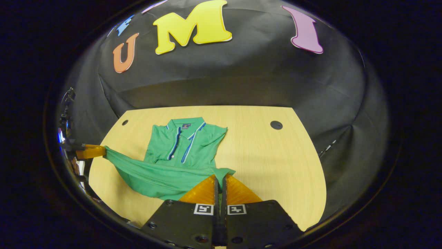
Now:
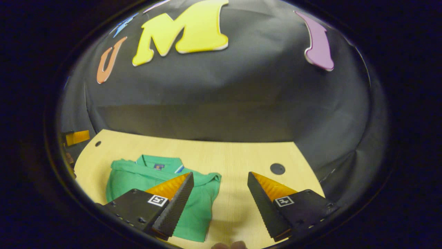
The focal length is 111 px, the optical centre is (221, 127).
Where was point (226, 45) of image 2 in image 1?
[231, 38]
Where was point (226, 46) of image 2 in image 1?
[230, 38]
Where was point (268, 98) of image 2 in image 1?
[265, 72]
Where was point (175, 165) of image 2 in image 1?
[198, 123]
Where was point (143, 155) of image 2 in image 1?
[172, 120]
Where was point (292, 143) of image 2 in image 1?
[291, 108]
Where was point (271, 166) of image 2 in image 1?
[271, 122]
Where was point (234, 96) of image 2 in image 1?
[240, 71]
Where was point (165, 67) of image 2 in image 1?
[186, 54]
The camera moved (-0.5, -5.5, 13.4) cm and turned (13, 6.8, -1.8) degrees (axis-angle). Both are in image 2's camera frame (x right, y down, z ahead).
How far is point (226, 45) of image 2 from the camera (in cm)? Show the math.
Same point in image 1: (231, 38)
Lens distortion: too large to triangulate
Depth by eye ≈ 20.6 cm
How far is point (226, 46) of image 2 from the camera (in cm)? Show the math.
Same point in image 1: (230, 38)
Lens distortion: too large to triangulate
Depth by eye ≈ 20.8 cm
